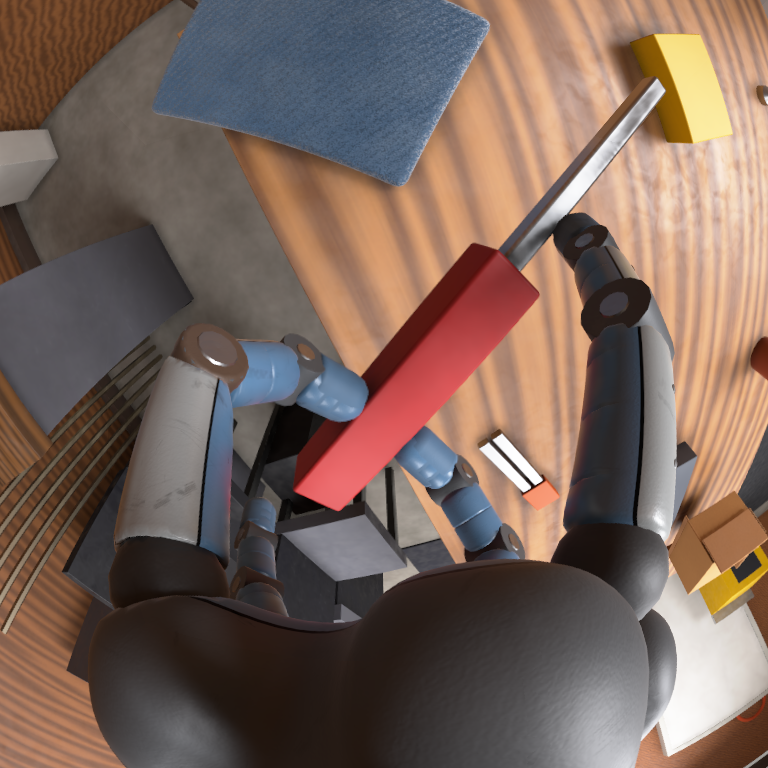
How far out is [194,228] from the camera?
42.34 inches

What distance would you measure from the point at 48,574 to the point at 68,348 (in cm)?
94.9

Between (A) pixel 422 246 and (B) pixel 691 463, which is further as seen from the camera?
(B) pixel 691 463

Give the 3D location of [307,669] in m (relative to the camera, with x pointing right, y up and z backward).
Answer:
(-0.010, -0.038, -0.036)

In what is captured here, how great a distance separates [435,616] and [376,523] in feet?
3.933

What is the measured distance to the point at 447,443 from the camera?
0.505 meters

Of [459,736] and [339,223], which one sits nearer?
[459,736]

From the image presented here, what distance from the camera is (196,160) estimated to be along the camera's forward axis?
94.3cm

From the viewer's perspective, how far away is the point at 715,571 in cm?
53.0

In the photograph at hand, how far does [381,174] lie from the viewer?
0.980 feet

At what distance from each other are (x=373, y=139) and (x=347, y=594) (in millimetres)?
1775

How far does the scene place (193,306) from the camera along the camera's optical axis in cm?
123.6

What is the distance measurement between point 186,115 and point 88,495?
1.094 metres

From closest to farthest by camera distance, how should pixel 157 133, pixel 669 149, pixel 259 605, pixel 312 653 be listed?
pixel 312 653
pixel 259 605
pixel 669 149
pixel 157 133

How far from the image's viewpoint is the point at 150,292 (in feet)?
3.196

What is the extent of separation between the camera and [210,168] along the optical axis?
3.168 ft

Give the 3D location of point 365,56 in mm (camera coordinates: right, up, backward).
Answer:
(-17, 307, -231)

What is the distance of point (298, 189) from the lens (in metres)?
0.320

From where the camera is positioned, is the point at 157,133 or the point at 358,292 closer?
the point at 358,292

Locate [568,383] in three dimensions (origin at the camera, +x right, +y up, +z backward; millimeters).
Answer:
(262, 1, -456)

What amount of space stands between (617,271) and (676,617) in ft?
17.269

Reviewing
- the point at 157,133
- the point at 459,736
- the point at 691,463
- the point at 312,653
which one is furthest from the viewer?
the point at 157,133

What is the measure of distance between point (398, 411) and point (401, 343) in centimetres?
2.8
